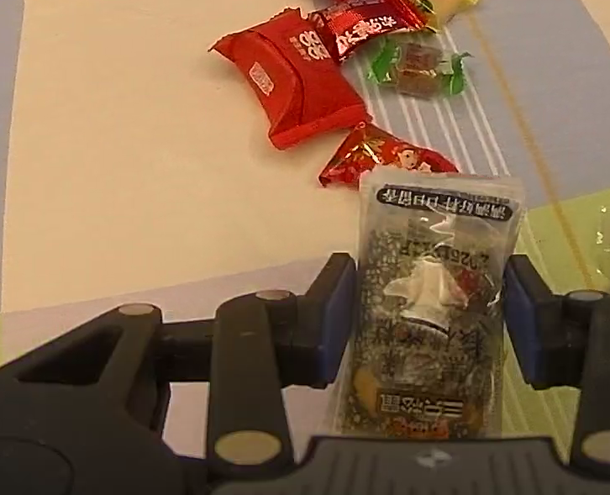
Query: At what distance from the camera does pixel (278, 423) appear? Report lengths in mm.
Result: 74 mm.
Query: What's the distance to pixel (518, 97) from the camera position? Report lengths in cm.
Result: 26.8 cm.
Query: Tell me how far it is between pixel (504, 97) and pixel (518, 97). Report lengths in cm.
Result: 0.7 cm.
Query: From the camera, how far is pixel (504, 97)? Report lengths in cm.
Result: 26.8 cm.
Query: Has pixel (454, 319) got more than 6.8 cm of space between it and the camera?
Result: Yes.
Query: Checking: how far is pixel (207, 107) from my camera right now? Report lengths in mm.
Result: 260 mm.
